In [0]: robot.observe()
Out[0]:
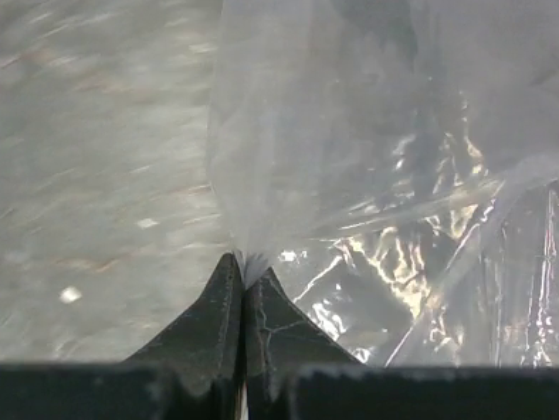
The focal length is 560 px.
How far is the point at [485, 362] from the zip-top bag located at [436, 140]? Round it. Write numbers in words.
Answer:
eight centimetres
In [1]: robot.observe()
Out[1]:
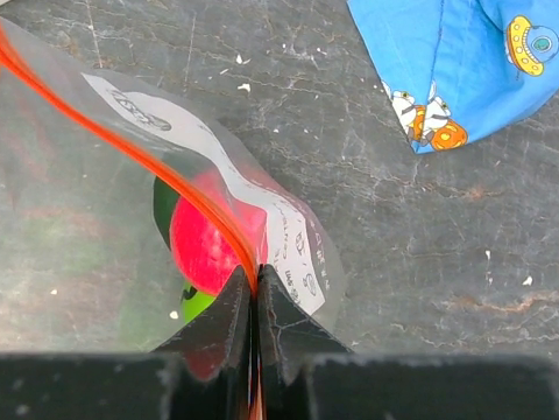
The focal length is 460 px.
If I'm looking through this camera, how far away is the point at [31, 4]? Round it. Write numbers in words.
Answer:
thirty-seven centimetres
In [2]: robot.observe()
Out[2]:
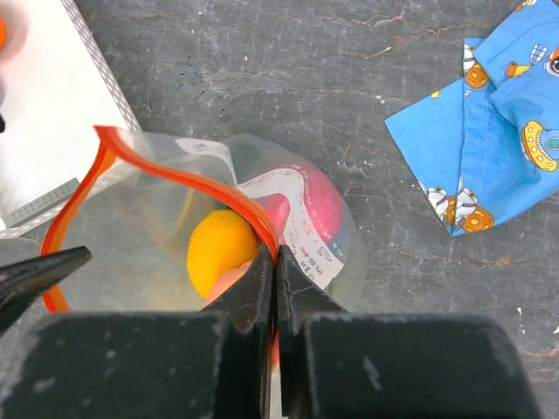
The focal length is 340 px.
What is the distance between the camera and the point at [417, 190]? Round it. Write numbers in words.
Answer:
thirty-nine centimetres
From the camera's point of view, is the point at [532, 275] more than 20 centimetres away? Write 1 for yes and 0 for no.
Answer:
1
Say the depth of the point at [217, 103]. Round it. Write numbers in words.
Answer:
forty centimetres
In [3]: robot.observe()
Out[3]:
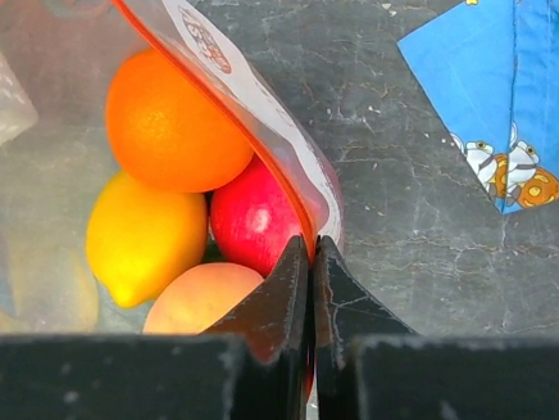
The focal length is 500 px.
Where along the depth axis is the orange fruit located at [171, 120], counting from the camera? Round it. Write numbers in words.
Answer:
twenty-three centimetres
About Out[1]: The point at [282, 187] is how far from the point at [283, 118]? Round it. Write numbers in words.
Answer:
six centimetres
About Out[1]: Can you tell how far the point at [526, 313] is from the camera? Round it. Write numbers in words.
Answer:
forty-three centimetres
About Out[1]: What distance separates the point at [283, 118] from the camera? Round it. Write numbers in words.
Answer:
forty centimetres
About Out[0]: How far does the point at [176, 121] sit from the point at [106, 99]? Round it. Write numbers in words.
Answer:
three centimetres
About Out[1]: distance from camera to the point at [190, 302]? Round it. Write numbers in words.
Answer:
thirty-seven centimetres
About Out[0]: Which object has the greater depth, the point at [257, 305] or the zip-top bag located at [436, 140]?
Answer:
the zip-top bag located at [436, 140]
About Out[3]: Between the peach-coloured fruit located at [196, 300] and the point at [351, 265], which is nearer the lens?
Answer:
the peach-coloured fruit located at [196, 300]
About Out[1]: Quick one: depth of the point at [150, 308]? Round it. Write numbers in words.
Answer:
thirty-seven centimetres
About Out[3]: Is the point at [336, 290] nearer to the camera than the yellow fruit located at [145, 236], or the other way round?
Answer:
the point at [336, 290]
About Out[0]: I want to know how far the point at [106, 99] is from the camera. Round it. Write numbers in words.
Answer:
twenty centimetres
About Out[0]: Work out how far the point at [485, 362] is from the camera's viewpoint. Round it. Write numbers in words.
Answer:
twenty centimetres
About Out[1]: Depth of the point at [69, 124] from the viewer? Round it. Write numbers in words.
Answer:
thirty-seven centimetres
